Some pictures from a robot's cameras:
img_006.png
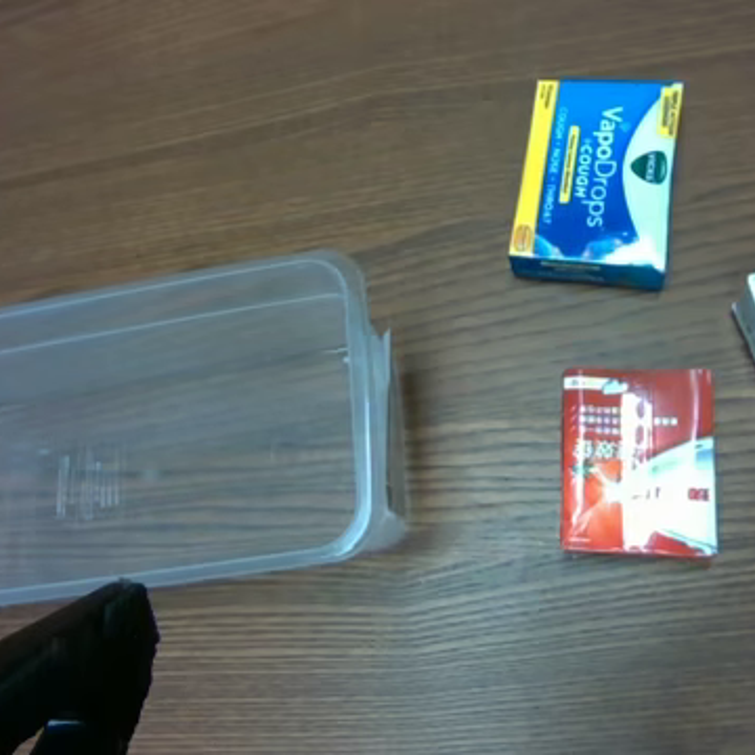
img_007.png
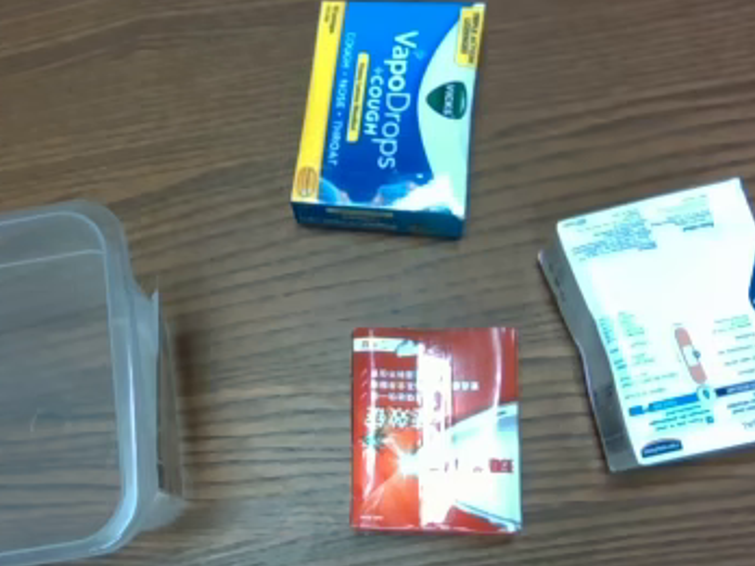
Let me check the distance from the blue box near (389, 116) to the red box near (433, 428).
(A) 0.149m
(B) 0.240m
A
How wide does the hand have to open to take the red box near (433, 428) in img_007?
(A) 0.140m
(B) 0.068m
B
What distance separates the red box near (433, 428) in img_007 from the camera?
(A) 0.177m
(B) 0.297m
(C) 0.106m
B
